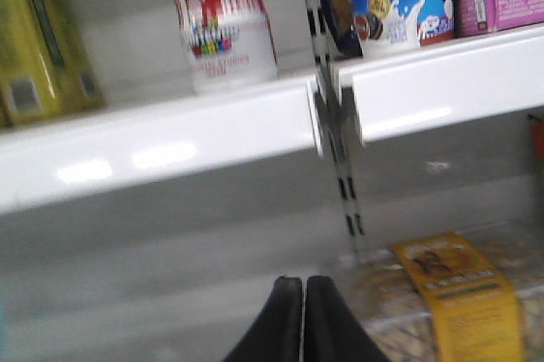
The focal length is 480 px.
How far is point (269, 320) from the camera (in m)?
0.093
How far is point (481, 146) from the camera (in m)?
0.594
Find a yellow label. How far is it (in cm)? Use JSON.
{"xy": [463, 310], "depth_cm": 40.8}
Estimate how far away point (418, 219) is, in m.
0.617
